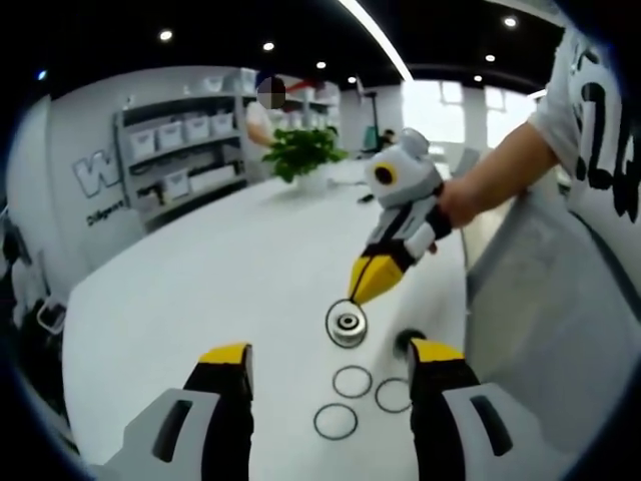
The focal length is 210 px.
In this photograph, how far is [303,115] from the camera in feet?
10.301

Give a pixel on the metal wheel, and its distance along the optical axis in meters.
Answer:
(348, 325), 0.261 meters

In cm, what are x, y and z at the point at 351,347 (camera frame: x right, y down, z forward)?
(3.0, 12.8, 24.7)

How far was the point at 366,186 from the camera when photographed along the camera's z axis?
3.080 ft

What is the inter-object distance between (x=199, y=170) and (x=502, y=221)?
9.819 feet

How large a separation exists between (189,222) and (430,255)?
93.1cm

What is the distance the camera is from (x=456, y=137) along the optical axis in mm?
3584

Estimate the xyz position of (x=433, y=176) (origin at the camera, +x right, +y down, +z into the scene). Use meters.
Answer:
(0.115, -0.075, 0.202)

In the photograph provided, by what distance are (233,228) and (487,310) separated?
71.3 centimetres

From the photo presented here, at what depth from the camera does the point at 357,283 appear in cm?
19.4

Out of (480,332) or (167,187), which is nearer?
(480,332)

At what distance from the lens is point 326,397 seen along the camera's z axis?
0.621 feet

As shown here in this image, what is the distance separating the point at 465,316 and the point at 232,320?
14.10 inches

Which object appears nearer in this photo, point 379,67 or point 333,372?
point 333,372

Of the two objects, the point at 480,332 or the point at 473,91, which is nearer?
the point at 480,332

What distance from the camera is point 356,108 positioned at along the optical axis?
13.508 ft

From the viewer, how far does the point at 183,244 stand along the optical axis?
1.990 ft

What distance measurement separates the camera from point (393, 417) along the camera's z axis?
157mm
